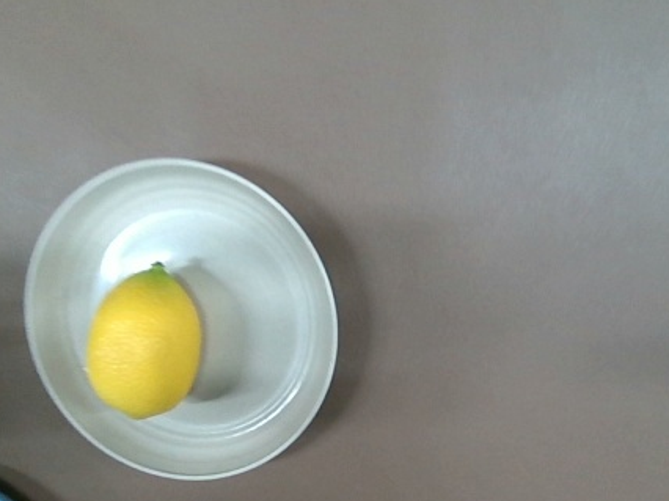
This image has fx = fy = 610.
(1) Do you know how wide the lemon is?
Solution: approx. 2.8in
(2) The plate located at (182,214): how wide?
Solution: approx. 7.9in
